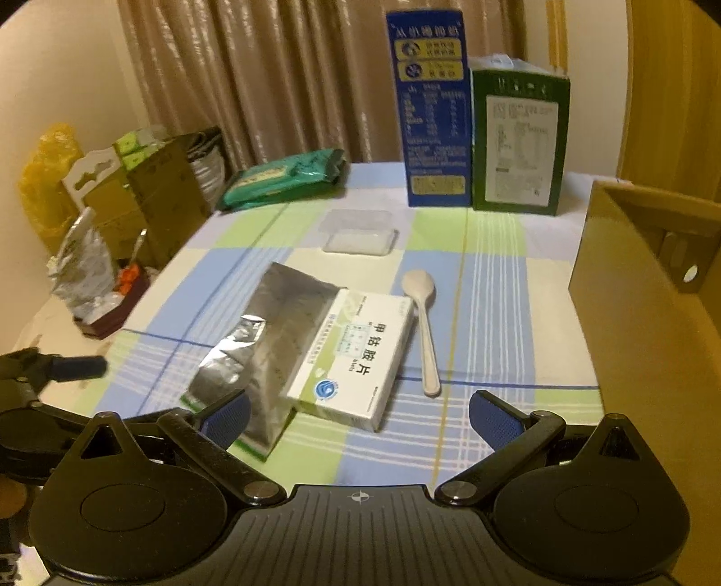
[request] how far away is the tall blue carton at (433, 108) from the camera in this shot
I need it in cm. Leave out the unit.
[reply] 35.5
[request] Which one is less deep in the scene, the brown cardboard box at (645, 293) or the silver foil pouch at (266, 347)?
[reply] brown cardboard box
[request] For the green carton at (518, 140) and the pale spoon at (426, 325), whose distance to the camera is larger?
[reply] green carton
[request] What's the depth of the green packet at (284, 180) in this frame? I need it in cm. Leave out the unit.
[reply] 50.9
